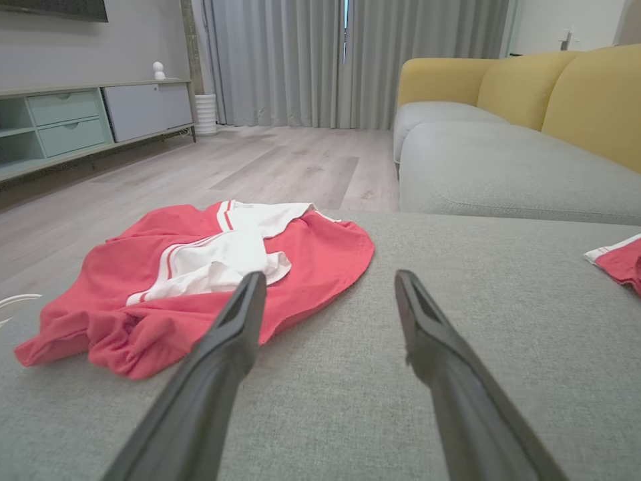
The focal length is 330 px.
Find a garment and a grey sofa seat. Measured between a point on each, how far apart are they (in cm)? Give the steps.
Garment: pixel (139, 306), depth ≈ 23.5 cm
Grey sofa seat: pixel (481, 169), depth ≈ 72.5 cm
Gap across the image ≈ 52.9 cm
Depth gap = 72.5 − 23.5 = 49.0 cm
Straight-line distance = √(gap across the image² + depth gap²) = √(52.9² + 49.0²) = 72.1 cm
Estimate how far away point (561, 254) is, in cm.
33.5
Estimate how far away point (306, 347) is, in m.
0.23
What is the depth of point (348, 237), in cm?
34.8
